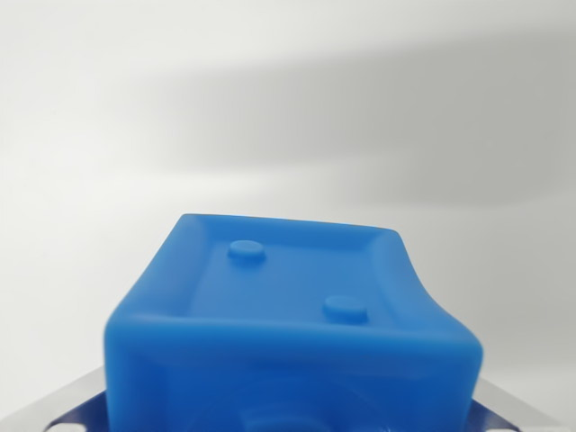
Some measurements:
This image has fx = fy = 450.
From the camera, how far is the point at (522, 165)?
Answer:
225 mm
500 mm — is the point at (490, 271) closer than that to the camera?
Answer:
yes
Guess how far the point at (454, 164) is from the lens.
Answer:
226 mm
